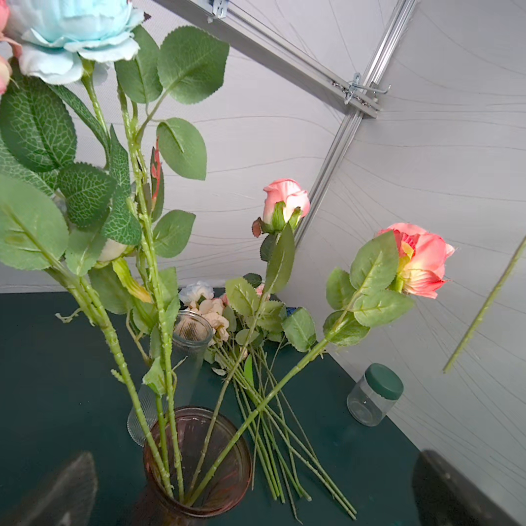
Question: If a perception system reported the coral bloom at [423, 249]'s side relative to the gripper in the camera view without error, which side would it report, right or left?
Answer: Right

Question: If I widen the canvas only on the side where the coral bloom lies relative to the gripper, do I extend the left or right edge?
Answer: Right

